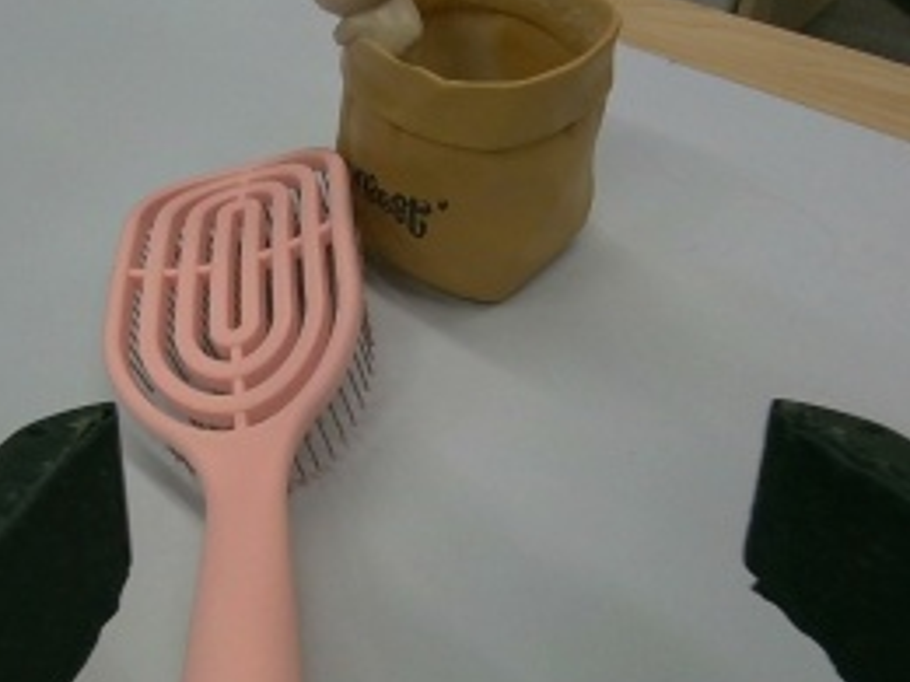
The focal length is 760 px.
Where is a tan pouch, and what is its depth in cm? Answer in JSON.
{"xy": [470, 117], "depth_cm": 19.5}
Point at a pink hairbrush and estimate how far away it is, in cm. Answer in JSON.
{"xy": [232, 344], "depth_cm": 19.9}
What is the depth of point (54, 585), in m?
0.076
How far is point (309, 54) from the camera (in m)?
0.360
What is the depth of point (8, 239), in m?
0.288
